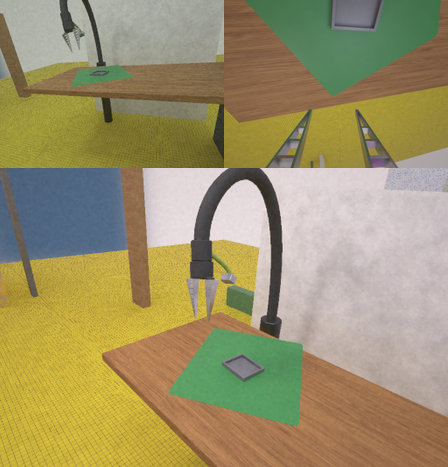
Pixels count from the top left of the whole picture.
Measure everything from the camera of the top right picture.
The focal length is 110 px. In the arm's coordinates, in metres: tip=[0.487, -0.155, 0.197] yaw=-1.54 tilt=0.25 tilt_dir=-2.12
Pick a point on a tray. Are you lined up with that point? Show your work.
Tray: pixel (356, 14)
Spot straight below the gripper: (320, 57)
Gap right in the picture: about 0.081 m
Gap up in the picture: about 0.089 m
Picture right, in the arm's axes = (cos(yaw), sin(yaw)) = (cos(-1.54), sin(-1.54)) = (0.031, -1.000)
Picture up, in the arm's axes = (-sin(yaw), cos(yaw)) = (1.000, 0.031)
Move = gap right * picture right + gap up * picture up = 0.081 * (0.031, -1.000) + 0.089 * (1.000, 0.031) = (0.092, -0.078) m
New position = tip + move = (0.487, -0.155) + (0.092, -0.078) = (0.579, -0.233) m
Length of the move = sqrt(0.092^2 + (-0.078)^2) = 0.121 m
Lined up (within 0.02 m)? 0.121 >= 0.02, so no
